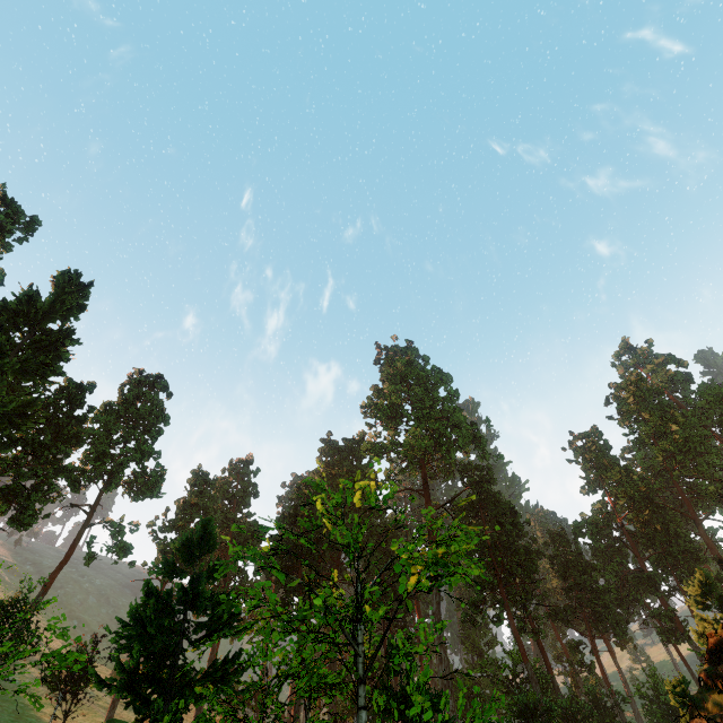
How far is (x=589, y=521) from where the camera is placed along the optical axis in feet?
165

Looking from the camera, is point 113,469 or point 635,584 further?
point 635,584

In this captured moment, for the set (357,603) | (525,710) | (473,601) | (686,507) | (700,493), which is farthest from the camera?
(686,507)

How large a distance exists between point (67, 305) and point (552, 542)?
67.6 meters

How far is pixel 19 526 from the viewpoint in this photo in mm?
27344

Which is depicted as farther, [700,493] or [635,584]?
[700,493]

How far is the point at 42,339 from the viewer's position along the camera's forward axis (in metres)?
30.5

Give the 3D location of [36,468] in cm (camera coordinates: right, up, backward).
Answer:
(-2704, -889, -3009)

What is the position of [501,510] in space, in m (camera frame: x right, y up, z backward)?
(17.60, -18.74, -45.59)

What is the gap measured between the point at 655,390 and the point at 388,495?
64220 millimetres

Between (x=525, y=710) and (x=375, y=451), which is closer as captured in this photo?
(x=525, y=710)

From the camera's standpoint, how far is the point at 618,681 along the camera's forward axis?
76.0 metres

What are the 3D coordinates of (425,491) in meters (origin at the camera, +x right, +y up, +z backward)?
(8.93, -18.26, -50.59)

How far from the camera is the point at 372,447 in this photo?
5116 centimetres

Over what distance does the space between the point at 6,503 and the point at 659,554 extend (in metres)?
70.9

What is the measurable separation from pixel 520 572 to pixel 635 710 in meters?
35.4

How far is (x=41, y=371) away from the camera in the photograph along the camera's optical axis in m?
29.3

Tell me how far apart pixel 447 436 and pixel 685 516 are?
35.8 meters

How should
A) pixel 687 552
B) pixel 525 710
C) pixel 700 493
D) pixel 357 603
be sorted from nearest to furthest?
pixel 357 603
pixel 525 710
pixel 687 552
pixel 700 493

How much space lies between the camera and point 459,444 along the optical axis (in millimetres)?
46344

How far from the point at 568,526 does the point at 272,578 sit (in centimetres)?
5833

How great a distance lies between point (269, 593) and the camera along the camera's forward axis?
15.5 meters

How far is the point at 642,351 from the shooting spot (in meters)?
67.4
